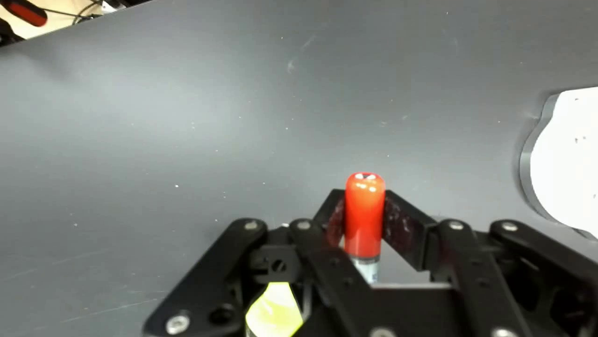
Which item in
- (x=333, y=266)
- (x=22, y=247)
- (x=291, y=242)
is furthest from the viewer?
(x=22, y=247)

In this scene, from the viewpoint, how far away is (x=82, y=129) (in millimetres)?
390

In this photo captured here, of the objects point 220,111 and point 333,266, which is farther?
point 220,111

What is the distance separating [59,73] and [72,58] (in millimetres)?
22

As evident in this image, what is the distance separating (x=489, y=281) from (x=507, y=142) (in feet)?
1.296

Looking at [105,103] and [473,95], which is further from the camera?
[473,95]

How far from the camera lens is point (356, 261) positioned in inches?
3.83

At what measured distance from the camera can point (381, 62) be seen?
1.347 ft

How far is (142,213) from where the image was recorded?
1.293 feet

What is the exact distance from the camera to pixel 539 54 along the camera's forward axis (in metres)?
0.423

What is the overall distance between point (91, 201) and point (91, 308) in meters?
0.121

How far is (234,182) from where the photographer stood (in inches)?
15.76

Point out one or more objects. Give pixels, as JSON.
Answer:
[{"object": "mug", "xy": [274, 313]}]

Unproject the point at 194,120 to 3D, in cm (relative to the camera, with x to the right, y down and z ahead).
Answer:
(-12.3, -5.8, 39.8)

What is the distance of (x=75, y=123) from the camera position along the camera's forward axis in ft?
1.280

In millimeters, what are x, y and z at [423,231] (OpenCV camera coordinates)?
(44, 22, 123)

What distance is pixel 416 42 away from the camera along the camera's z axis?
413 millimetres

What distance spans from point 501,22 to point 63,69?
0.519 metres
